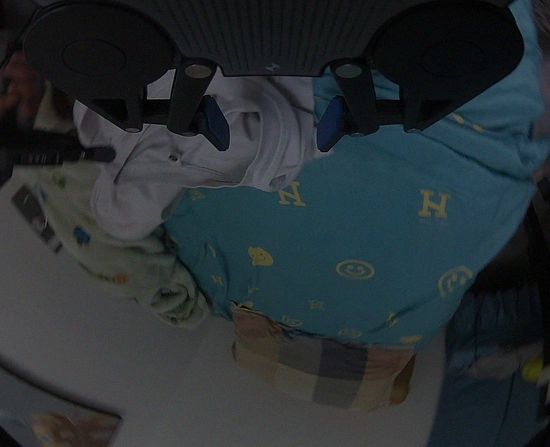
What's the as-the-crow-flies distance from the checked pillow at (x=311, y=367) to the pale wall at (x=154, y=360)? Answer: 79 cm
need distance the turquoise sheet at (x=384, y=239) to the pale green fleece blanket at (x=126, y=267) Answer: 59 cm
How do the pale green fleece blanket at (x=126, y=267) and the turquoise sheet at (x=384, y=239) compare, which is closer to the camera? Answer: the turquoise sheet
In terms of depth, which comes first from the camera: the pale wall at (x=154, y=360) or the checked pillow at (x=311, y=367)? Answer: the checked pillow
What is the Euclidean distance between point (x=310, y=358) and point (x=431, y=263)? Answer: 67 cm
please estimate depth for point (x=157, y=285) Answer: 68 cm
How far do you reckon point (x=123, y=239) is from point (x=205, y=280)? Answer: 41 cm
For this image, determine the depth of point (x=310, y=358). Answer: 83 cm
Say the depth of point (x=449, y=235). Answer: 31 cm
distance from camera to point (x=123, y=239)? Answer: 51 cm
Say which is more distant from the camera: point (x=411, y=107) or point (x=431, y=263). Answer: point (x=431, y=263)
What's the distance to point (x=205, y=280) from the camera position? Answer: 85 cm
